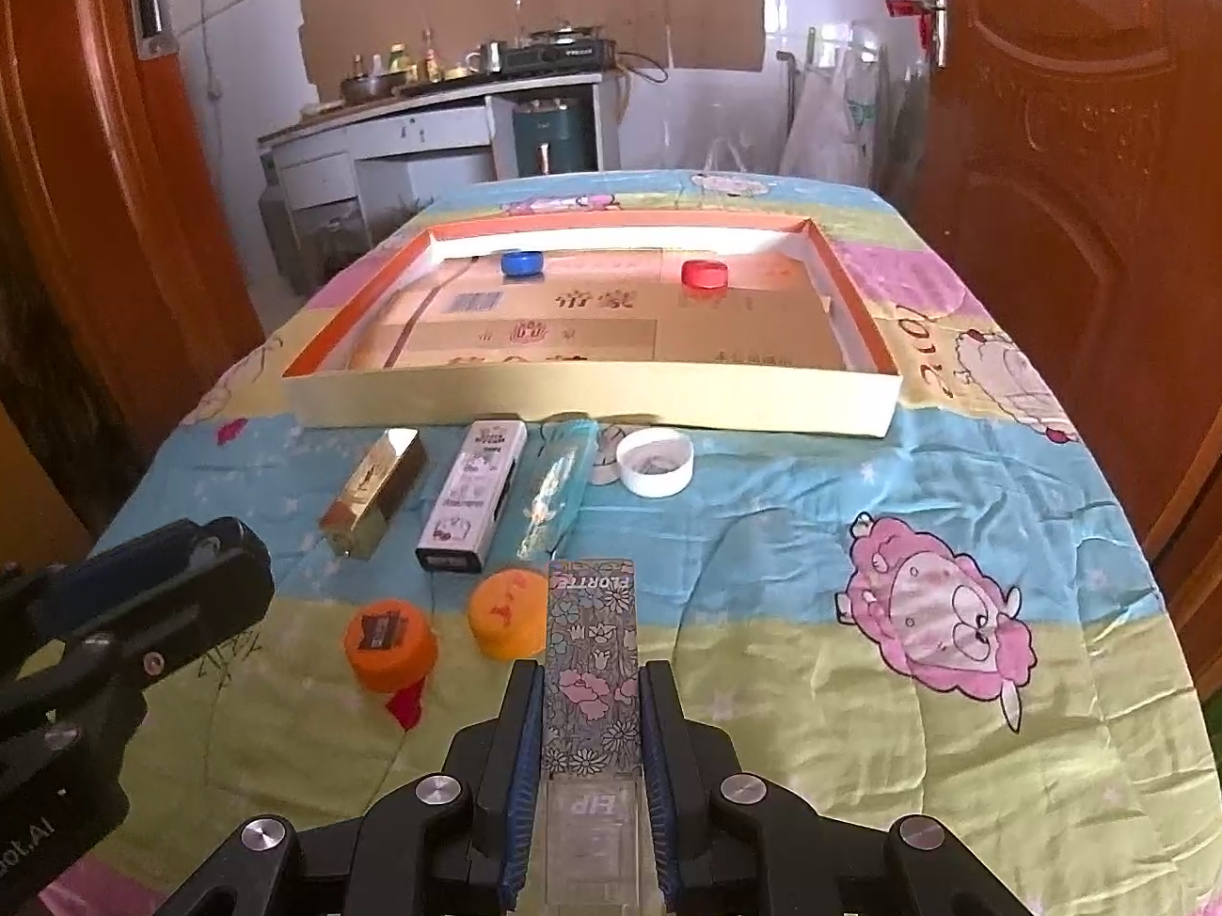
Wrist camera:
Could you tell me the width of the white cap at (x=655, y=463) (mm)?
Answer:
I'd put it at 31 millimetres.
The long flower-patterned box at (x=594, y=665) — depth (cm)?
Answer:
About 11.7 centimetres from the camera.
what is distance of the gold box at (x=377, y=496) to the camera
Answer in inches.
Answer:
Roughly 8.7 inches.
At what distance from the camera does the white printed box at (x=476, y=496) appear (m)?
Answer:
Approximately 0.222 metres.
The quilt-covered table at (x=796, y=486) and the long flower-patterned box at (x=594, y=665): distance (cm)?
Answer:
Somewhere around 13.8 centimetres.
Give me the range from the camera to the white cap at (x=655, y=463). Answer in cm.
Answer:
Roughly 23.3 centimetres.
